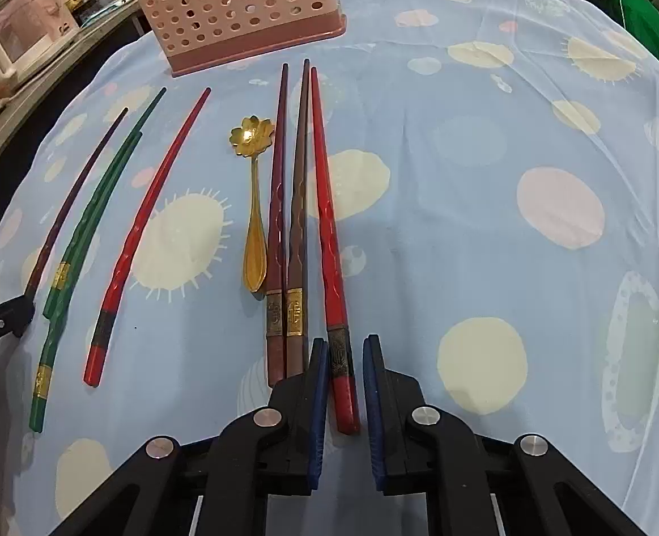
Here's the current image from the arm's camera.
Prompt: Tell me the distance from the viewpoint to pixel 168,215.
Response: 188 millimeters.

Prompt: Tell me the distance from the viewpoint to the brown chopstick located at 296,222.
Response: 163 millimeters.

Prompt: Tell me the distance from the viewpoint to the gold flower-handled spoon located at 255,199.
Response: 178 millimeters.

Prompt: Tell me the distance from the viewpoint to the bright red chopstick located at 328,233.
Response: 154 millimeters.

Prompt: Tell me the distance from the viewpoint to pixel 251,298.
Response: 149 millimeters.

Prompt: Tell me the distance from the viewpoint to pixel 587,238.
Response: 125 millimeters.

